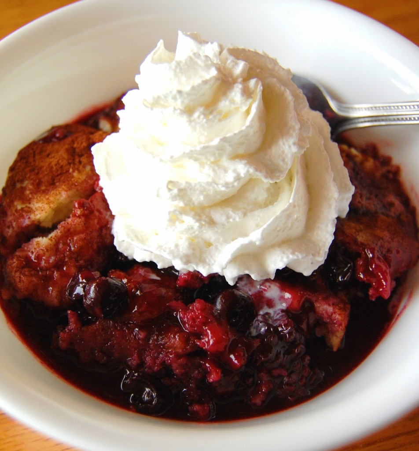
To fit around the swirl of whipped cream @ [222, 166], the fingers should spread 6.3 centimeters.
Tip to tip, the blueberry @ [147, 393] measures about 1.4 centimeters.
